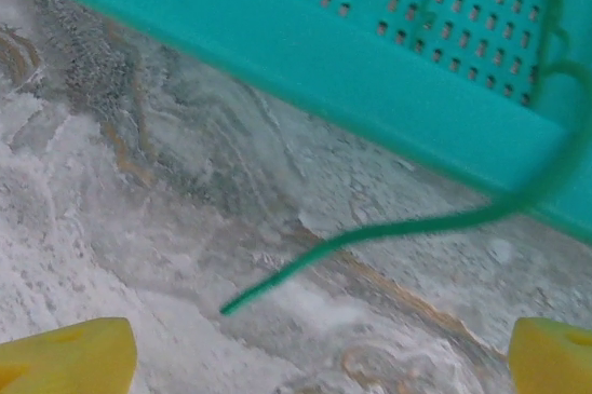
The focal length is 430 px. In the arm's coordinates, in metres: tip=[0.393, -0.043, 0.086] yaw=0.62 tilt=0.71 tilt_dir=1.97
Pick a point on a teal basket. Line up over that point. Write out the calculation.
Teal basket: at (304, 9)
Going straight down, the gripper lands at: (288, 320)
Error right in the image ≈ -0.010 m, ignoring height (the point only appears right of the landing spot because of the viewpoint)
Error up in the image ≈ 0.054 m
Image right, in the arm's axes = (cos(yaw), sin(yaw)) = (cos(0.62), sin(0.62)) = (0.814, 0.581)
Image up, in the arm's axes = (-sin(yaw), cos(yaw)) = (-0.581, 0.814)
Move = error right * image right + error up * image up = -0.010 * (0.814, 0.581) + 0.054 * (-0.581, 0.814) = (-0.040, 0.038) m
Target = tip + move = (0.393, -0.043) + (-0.040, 0.038) = (0.353, -0.005) m
Length of the move = sqrt((-0.040)^2 + 0.038^2) = 0.055 m
Lined up before moving (within 0.02 m)? 0.055 >= 0.02, so no
